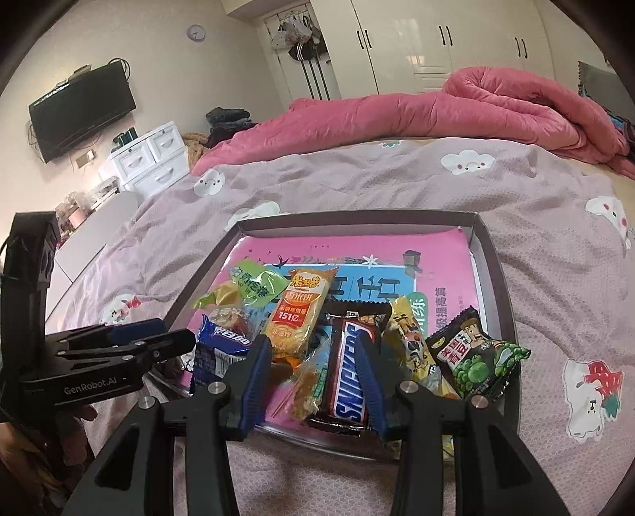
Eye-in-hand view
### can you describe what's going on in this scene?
a black gripper is reaching toward a tray of packaged snacks sitting on a bed with a cloud-patterned cover. behind it there's a bunched-up duvet, white cabinets, a white chest of drawers and a tv on the wall.

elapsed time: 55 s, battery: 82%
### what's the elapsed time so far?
the elapsed time is 55 s.

### quick check: the spot at [109, 310] or the spot at [371, 223] closer to cam?
The spot at [371, 223]

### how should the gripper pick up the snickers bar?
gently pinch it across its narrow sides

### what is distance of the pink duvet @ [457, 107] to the camera
439 millimetres

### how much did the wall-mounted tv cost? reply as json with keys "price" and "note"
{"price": null, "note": "can't tell the price from a photo"}

